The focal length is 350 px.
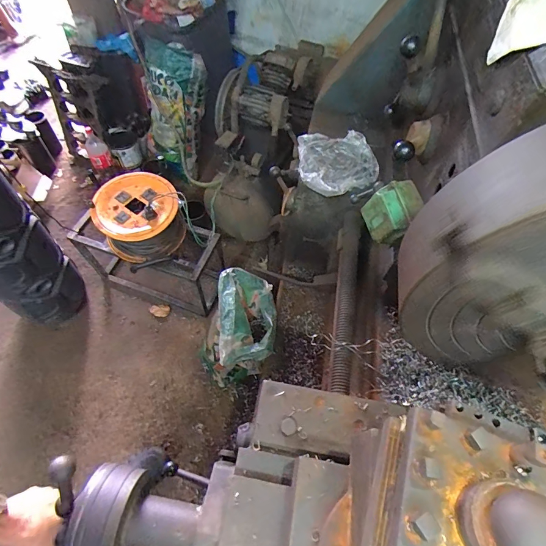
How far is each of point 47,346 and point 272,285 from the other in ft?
3.214

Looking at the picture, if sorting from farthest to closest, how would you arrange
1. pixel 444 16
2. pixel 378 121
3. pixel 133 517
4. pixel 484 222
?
pixel 378 121
pixel 444 16
pixel 133 517
pixel 484 222

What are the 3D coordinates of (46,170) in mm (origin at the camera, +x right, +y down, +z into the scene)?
(-1117, -504, 1701)

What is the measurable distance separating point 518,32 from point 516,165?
274mm

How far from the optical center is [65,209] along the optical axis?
65.67 inches

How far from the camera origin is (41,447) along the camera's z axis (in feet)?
4.112

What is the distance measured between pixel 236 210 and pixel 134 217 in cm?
39.7

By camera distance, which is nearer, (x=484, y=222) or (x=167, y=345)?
(x=484, y=222)

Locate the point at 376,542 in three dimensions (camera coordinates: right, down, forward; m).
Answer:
(0.092, 0.240, 0.308)

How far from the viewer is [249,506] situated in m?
0.431

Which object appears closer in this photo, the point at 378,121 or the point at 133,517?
the point at 133,517

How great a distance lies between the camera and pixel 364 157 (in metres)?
0.945

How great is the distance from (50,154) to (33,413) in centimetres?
122.7

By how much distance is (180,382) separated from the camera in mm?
1344

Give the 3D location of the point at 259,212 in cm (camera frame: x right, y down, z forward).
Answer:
(-5.4, -23.9, 135.6)

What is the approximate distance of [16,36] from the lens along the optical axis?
188.6cm

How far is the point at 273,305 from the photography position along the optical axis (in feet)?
3.517

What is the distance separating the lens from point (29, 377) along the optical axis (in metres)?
1.341

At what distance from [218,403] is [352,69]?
119.3 centimetres

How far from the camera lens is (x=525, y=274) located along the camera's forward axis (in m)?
0.343

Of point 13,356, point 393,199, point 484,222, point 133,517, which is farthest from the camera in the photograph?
point 13,356

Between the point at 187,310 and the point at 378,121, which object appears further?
the point at 187,310

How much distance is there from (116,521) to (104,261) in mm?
1339
